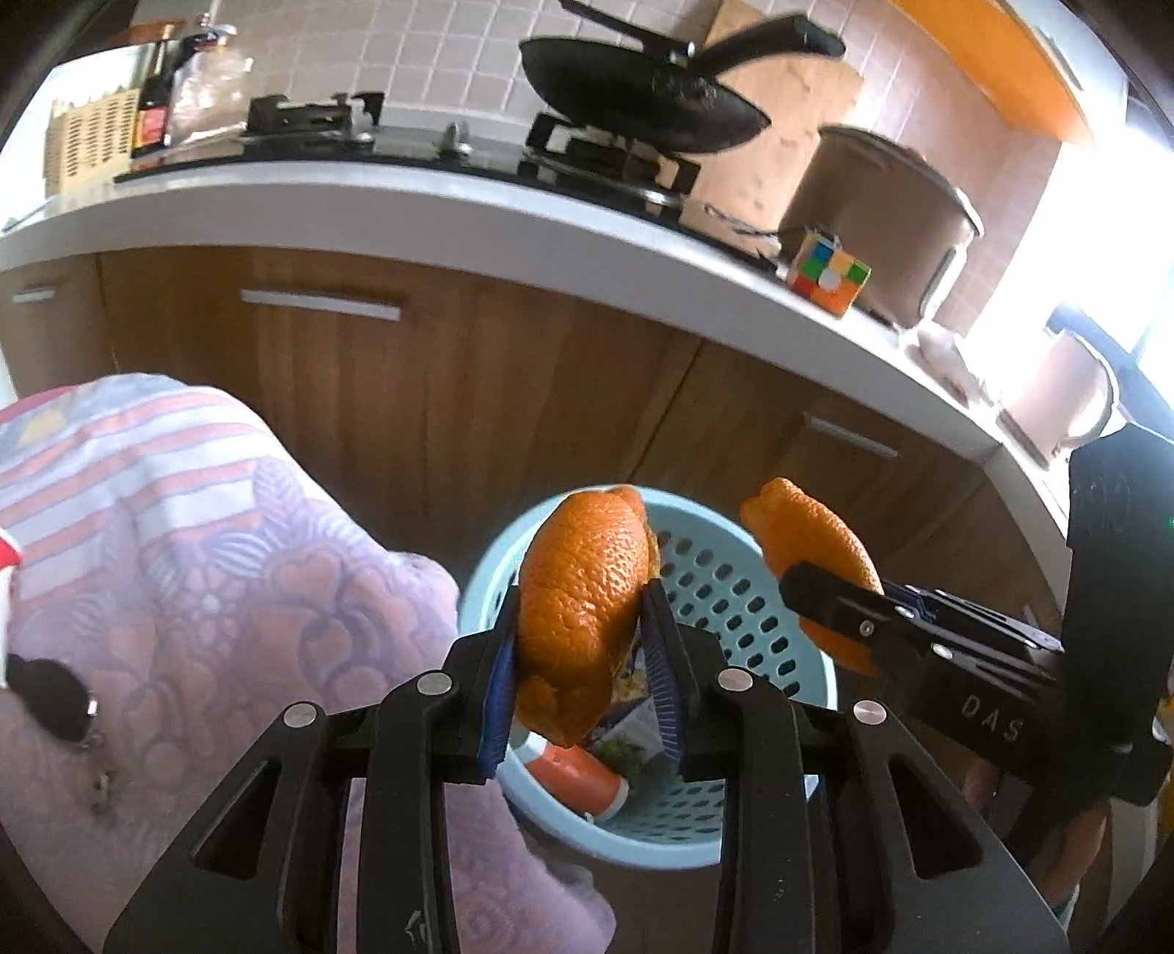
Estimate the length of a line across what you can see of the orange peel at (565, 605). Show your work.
True size ≈ 3.0 cm
Edges: (518, 588), (634, 630)
Size in pixels = sqrt((634 - 518)^2 + (630 - 588)^2) = 123 px
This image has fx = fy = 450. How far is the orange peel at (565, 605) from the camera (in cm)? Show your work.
Depth = focal length * true size / size in pixels = 450 * 3.0 / 123 = 11.0 cm
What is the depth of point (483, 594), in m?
0.249
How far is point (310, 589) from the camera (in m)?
0.167
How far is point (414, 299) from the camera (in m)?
0.291
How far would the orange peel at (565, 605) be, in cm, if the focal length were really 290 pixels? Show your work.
Depth = focal length * true size / size in pixels = 290 * 3.0 / 123 = 7.1 cm
